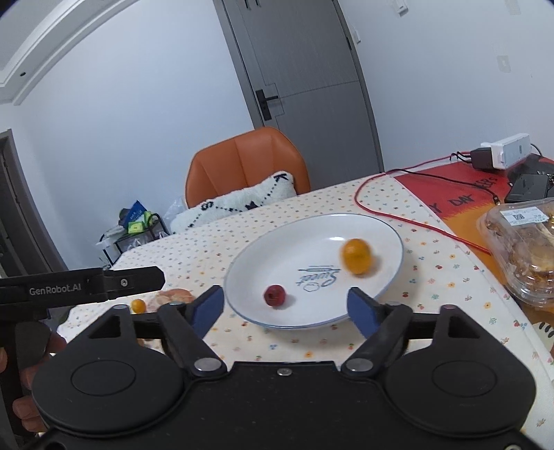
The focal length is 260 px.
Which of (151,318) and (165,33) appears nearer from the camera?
(151,318)

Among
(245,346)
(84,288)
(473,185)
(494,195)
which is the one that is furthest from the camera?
(473,185)

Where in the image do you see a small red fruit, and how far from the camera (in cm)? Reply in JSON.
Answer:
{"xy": [274, 295], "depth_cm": 26.9}

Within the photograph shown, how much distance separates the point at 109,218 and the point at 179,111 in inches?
47.62

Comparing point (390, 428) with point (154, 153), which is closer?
point (390, 428)

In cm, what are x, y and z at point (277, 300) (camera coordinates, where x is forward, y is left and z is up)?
(26.9, 0.7, -7.7)

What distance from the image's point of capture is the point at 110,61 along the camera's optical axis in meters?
1.44

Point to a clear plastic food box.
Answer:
(523, 249)

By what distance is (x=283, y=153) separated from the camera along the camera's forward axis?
0.94 metres

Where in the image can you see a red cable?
(414, 222)

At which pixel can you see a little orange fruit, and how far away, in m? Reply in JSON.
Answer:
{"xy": [357, 256], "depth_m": 0.269}

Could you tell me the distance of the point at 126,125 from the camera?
5.581 ft

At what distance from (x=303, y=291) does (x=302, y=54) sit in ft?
5.99

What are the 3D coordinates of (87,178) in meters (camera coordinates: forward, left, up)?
(1.851, 1.832, 0.464)

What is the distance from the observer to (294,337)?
0.782ft

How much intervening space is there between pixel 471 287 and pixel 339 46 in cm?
192.7

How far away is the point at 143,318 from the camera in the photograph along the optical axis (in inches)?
3.11

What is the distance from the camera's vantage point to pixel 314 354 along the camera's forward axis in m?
0.21

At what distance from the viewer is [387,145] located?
168.6 cm

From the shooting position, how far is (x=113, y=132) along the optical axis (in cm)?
171.0

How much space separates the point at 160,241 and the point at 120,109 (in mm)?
1756

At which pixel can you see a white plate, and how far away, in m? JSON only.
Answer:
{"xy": [277, 242], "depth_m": 0.364}
